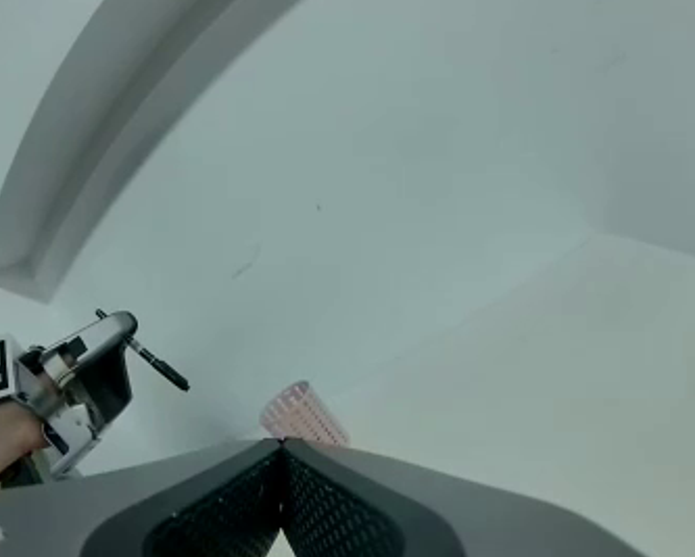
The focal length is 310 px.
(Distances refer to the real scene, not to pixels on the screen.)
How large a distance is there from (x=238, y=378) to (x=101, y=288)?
399 mm

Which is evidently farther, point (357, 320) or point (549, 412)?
point (357, 320)

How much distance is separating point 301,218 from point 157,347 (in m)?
0.443

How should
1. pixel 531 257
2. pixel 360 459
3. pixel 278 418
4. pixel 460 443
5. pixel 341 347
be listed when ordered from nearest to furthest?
1. pixel 360 459
2. pixel 278 418
3. pixel 460 443
4. pixel 531 257
5. pixel 341 347

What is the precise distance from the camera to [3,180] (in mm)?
382

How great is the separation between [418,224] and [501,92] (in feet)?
0.751

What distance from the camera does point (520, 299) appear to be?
457 millimetres

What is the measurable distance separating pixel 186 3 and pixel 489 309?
2.361 feet

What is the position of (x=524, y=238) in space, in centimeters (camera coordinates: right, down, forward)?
(26.5, -5.9, 45.4)

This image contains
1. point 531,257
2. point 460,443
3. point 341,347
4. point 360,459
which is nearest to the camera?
point 360,459

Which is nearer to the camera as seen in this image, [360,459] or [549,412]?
[360,459]

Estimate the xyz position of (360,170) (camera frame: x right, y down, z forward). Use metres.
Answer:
(0.021, -0.163, 0.466)

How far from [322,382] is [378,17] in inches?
24.03

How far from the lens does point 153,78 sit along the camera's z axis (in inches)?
18.29

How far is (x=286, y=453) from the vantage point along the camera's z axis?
9.3 cm

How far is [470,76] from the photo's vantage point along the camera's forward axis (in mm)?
411

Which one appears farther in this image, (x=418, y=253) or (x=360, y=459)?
(x=418, y=253)

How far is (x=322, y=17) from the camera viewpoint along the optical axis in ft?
1.354

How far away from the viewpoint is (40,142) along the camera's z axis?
39.7cm

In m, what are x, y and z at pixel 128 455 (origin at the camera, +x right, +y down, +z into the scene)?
(-0.548, 0.464, 0.621)

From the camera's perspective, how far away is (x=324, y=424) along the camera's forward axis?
1.255ft

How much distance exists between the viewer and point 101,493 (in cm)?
5.4

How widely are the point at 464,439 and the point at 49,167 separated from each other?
911 mm
